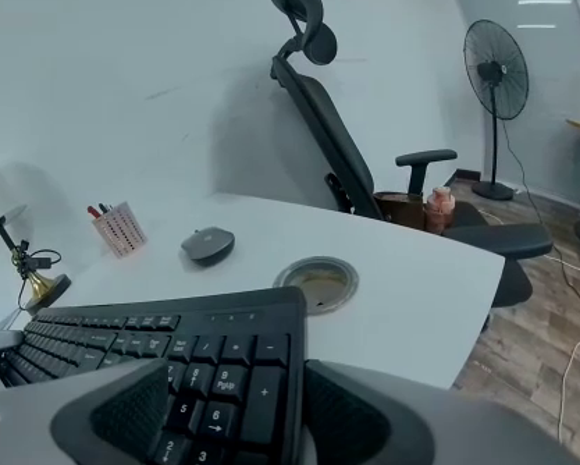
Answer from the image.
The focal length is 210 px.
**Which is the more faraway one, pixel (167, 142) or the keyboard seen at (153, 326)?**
pixel (167, 142)

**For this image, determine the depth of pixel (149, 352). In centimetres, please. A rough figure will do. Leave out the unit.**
9

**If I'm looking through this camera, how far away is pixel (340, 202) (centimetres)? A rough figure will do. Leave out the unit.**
66

